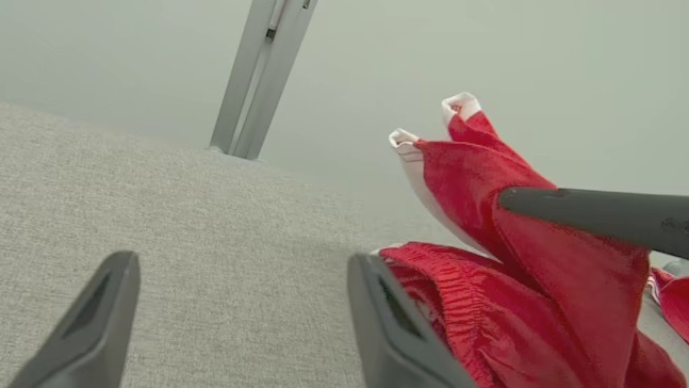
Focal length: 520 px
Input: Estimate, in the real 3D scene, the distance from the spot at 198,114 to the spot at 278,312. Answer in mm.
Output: 538
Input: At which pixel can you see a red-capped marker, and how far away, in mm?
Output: Not in the image
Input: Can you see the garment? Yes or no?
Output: Yes
